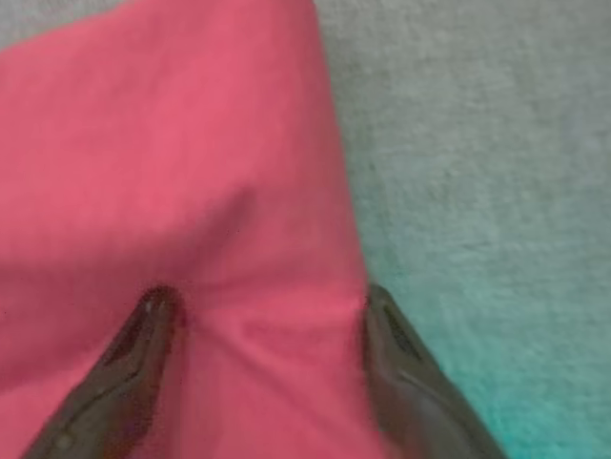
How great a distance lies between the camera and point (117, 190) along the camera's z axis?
9.7cm

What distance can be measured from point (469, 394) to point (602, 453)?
0.084 ft

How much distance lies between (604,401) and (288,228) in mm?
69

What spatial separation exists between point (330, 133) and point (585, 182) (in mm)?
54

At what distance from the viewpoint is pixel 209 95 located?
0.099 meters

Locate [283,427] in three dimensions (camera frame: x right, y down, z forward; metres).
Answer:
(-0.004, 0.039, 0.090)

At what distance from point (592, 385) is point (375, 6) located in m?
0.096

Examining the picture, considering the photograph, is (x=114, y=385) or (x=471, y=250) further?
(x=471, y=250)

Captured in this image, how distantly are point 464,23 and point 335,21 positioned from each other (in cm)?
3.0

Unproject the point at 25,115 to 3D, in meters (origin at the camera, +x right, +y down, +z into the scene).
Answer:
(-0.067, -0.028, 0.109)

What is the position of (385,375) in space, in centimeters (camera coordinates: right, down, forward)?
(1.4, 2.5, 8.1)

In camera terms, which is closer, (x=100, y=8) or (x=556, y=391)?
(x=556, y=391)

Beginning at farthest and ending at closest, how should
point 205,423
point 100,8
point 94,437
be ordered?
point 100,8 > point 205,423 > point 94,437

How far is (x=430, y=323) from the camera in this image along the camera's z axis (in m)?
0.099

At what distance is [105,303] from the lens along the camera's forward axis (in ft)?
0.322

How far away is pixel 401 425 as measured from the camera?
0.078 meters

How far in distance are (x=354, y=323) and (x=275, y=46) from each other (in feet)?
0.193

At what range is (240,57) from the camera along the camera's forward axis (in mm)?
99

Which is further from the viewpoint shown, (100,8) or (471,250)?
(100,8)

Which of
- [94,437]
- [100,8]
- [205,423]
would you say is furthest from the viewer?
[100,8]

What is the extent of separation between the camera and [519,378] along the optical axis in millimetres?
95

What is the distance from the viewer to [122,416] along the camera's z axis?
74 millimetres

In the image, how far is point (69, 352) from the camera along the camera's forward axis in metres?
0.099
